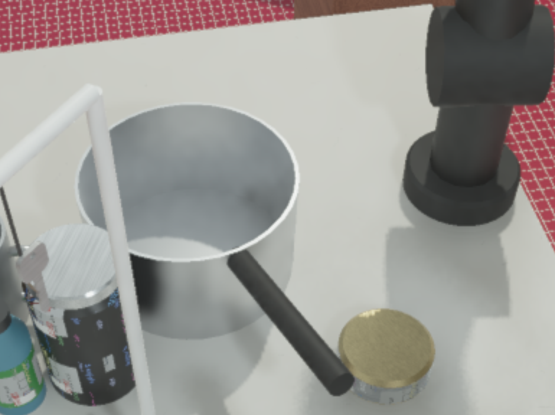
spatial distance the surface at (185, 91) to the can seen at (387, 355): 440 mm
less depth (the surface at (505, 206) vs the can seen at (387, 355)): the can seen at (387, 355)
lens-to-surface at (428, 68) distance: 930 mm
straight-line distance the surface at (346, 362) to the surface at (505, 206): 264 mm
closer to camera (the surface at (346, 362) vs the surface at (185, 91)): the surface at (346, 362)
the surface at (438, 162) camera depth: 978 mm
